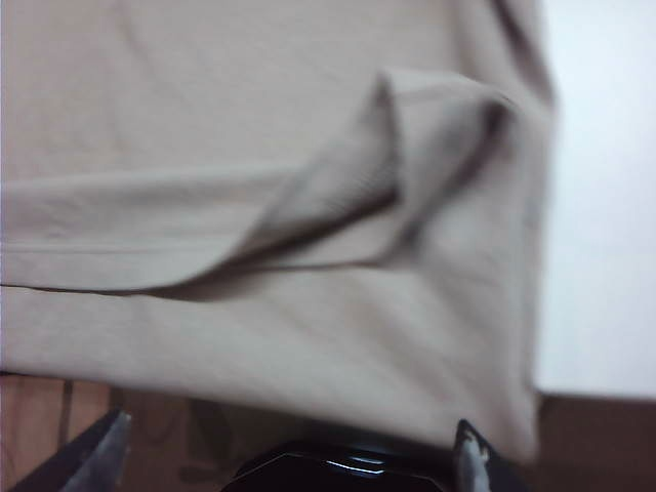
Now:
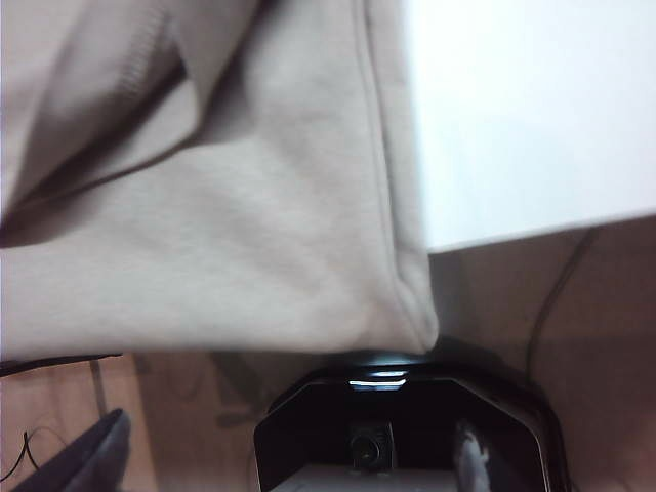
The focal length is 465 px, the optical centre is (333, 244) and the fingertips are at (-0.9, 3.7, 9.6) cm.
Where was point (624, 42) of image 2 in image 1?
out of view
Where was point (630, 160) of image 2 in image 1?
out of view
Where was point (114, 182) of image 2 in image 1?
[281, 274]
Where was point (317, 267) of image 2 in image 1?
[450, 381]
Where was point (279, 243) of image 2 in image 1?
[420, 355]
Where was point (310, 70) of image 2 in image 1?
[480, 246]
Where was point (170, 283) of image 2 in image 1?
[316, 363]
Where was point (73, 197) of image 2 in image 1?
[240, 274]
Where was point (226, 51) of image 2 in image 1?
[420, 207]
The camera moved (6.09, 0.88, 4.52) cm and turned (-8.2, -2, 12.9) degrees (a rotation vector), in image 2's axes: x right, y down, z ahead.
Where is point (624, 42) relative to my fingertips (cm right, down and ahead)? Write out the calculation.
Match in image 1: out of view, so can't triangulate
Depth by eye ≈ 9.9 cm
Right of the camera = (x − centre x) × depth / focal length = (624 − 333) × 9.9 / 465 = 6.2 cm
Down from the camera = (y − centre y) × depth / focal length = (42 − 244) × 9.9 / 465 = -4.3 cm
From the fingertips = (right, down, depth) − fingertips = (6.2, -4.3, 9.9) − (-0.9, 3.7, 9.6) = (7.1, -8.0, 0.3) cm
If I closed now, would that point be between the fingertips? no
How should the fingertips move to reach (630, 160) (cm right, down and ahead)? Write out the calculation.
Match in image 1: out of view, so can't triangulate
Depth by eye ≈ 10.0 cm
Right of the camera = (x − centre x) × depth / focal length = (630 − 333) × 10.0 / 465 = 6.4 cm
Down from the camera = (y − centre y) × depth / focal length = (160 − 244) × 10.0 / 465 = -1.8 cm
From the fingertips = (right, down, depth) − fingertips = (6.4, -1.8, 10.0) − (-0.9, 3.7, 9.6) = (7.3, -5.5, 0.4) cm
If I closed now, would that point be between the fingertips? no
